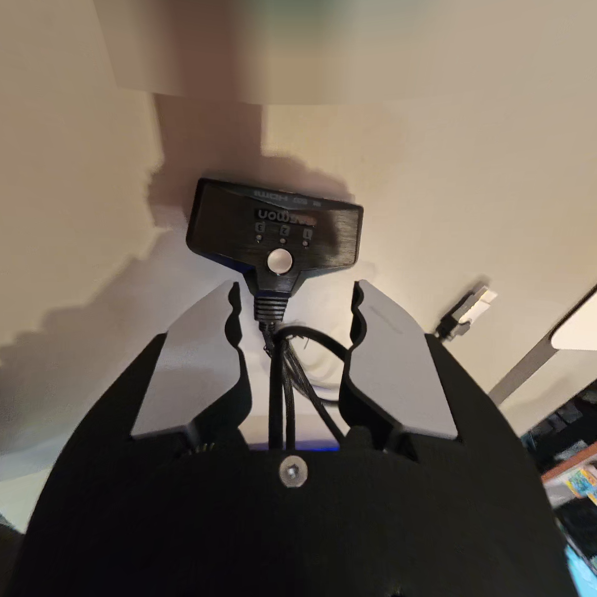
**Quick one: depth of the point at x=472, y=279 (mm)? Just the number.**
211

**From the camera's point of view, which is nearer: the point at x=127, y=98 or the point at x=192, y=423?**
point at x=192, y=423

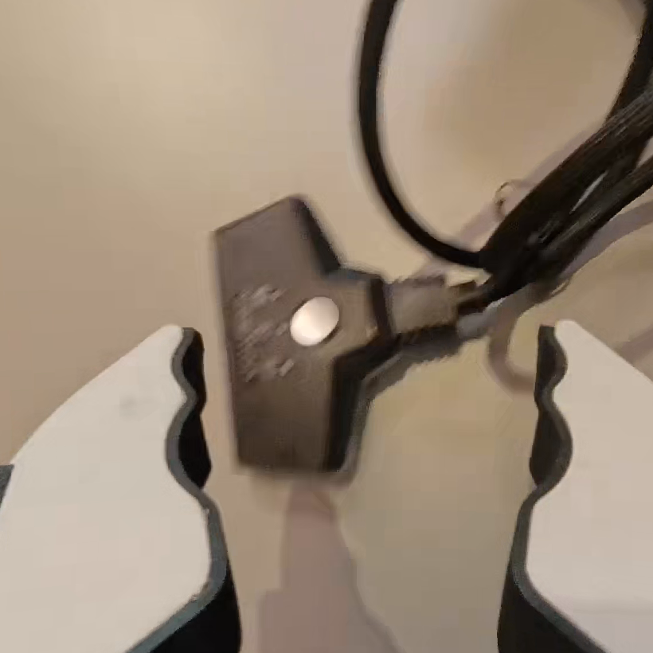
**Quick one: depth of the point at x=366, y=244 (mm)? Just the number.**
243

**From the camera's point of view, which is nearer: the point at x=300, y=466 or the point at x=102, y=17?**
point at x=300, y=466

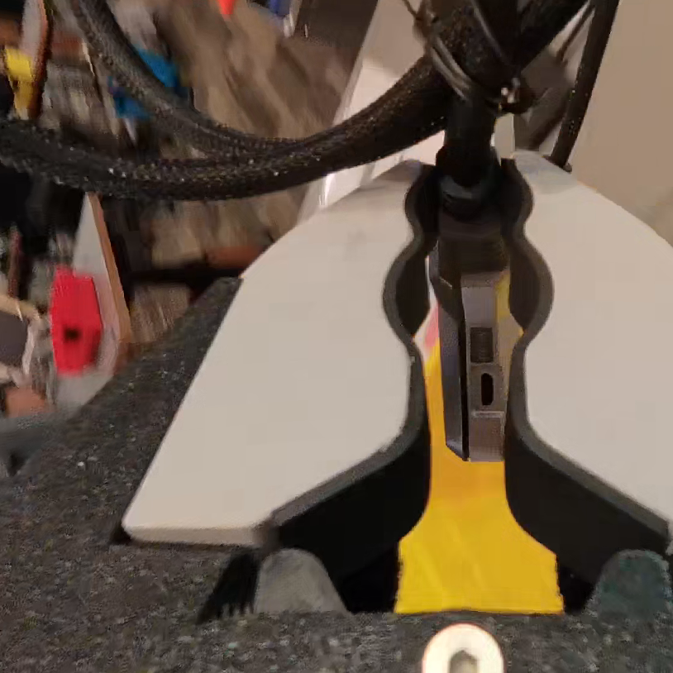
**Quick one: depth of the point at x=38, y=56 (mm)? Just the number.**
3668

**From the camera's point of view, which is nearer: the point at x=298, y=231 or the point at x=283, y=69?**
point at x=298, y=231

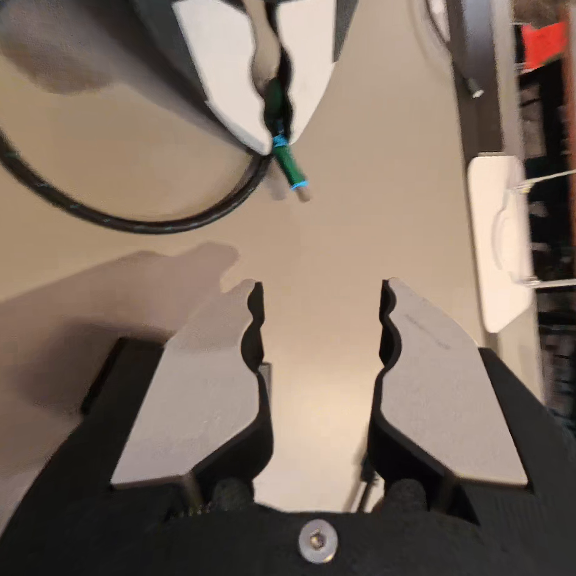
**Quick one: depth of the point at x=557, y=138 (mm)? Just the number.**
1333

**From the camera's point of view, which is nearer: the point at x=301, y=157 or the point at x=313, y=39?**
point at x=313, y=39

